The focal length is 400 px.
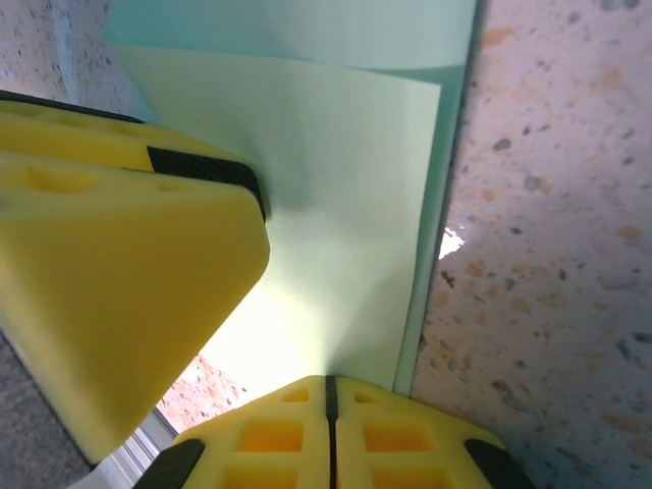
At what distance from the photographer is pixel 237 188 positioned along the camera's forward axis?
0.212 feet

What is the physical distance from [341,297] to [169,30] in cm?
7.2

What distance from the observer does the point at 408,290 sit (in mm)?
71

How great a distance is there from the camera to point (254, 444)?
70 mm

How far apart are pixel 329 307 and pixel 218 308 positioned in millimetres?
30

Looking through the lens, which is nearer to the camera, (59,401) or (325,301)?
(59,401)

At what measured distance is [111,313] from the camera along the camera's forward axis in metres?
0.048

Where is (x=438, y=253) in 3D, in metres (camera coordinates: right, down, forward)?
(0.018, 0.001, 0.065)

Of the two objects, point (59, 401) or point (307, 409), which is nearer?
point (59, 401)

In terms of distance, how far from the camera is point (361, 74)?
0.064 m

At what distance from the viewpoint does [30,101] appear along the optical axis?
9.0 centimetres

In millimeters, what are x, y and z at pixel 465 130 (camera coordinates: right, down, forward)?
(19, -17, 56)

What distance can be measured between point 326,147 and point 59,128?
5.1 cm

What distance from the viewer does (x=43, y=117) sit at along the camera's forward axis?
0.265 ft

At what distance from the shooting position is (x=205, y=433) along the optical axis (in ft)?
0.210

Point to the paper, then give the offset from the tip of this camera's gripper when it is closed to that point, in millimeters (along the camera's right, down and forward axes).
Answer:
[336,204], offset (0, -43, -17)

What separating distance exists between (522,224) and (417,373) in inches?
1.41

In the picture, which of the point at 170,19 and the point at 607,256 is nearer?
the point at 607,256
